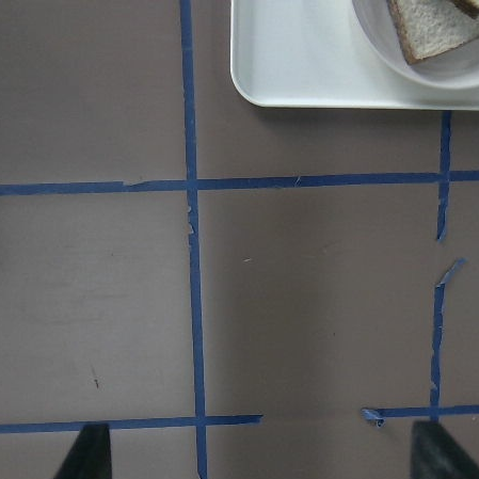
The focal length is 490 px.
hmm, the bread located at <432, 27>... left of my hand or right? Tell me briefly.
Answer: Right, that's it.
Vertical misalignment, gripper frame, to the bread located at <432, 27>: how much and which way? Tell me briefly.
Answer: Jog 228 millimeters up.
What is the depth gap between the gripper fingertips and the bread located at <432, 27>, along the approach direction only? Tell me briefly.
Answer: That'd be 302 millimeters.
